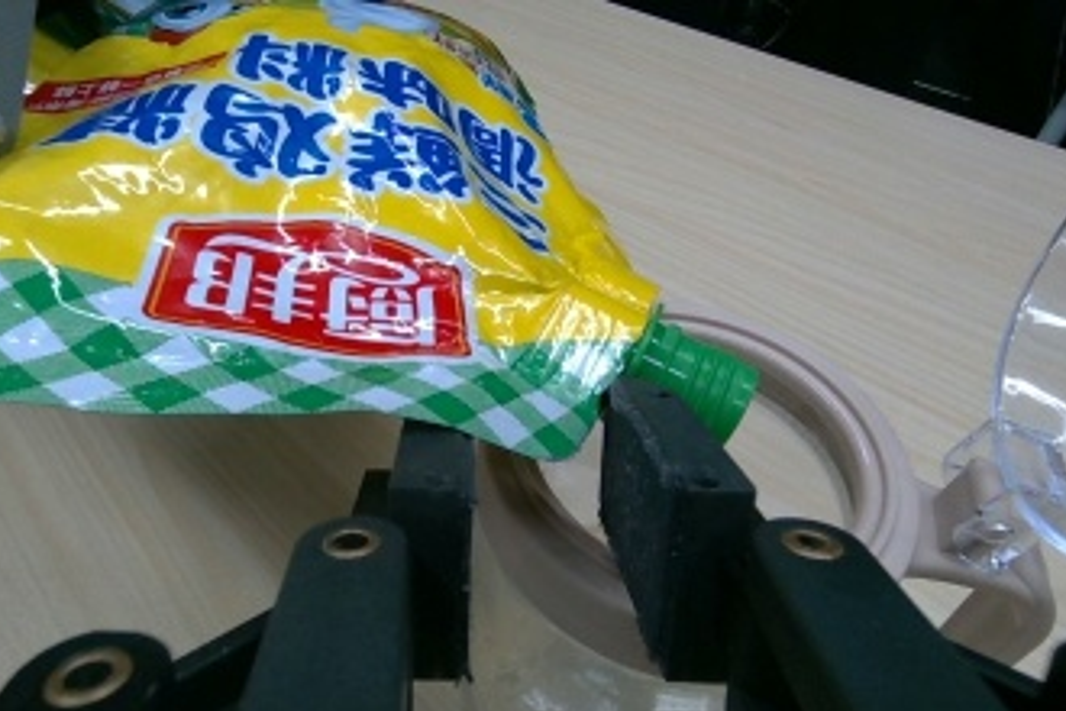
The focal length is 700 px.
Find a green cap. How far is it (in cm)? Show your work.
Location: (712, 379)
Endpoints: (645, 338), (745, 409)
Span in the image = √((745 − 645)² + (409 − 338)²) = 123 px
Actual span ≈ 1.7 cm
Depth = focal length × actual span ÷ span in the image = 700 × 1.7 ÷ 123 = 9.7 cm
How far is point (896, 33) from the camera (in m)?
1.515
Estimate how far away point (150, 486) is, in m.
0.232
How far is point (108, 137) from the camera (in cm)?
9.4
